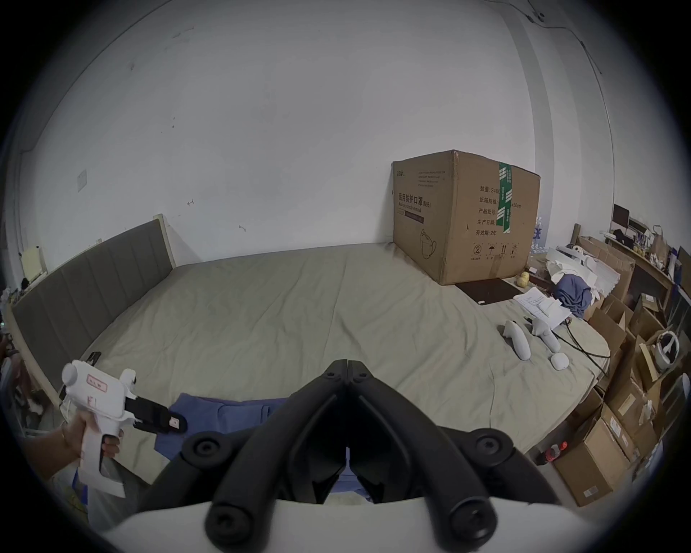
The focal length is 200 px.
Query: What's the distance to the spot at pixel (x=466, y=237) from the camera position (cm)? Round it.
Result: approximately 66cm
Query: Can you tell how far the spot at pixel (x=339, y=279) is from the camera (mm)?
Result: approximately 798mm
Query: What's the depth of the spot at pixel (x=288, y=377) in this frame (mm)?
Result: approximately 393mm
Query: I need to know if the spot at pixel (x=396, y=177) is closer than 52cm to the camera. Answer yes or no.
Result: no
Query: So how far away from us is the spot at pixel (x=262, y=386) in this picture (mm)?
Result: approximately 367mm
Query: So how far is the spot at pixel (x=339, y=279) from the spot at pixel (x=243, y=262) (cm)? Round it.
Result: approximately 61cm
